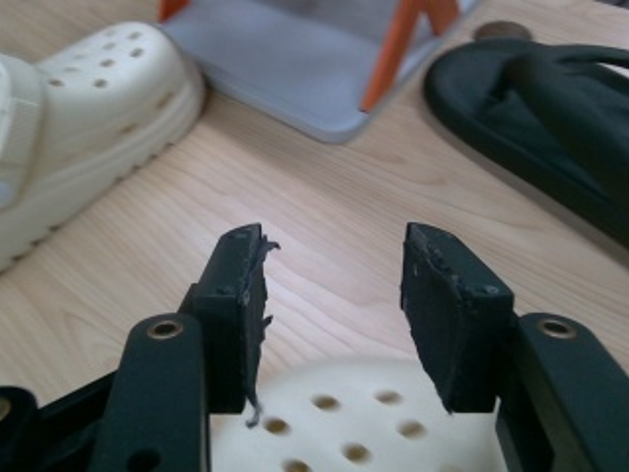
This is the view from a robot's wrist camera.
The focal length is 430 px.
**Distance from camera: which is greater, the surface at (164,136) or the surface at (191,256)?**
The surface at (164,136).

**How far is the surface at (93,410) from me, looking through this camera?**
64 millimetres.

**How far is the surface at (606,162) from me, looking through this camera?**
236 millimetres.

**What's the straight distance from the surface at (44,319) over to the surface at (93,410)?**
247 millimetres.

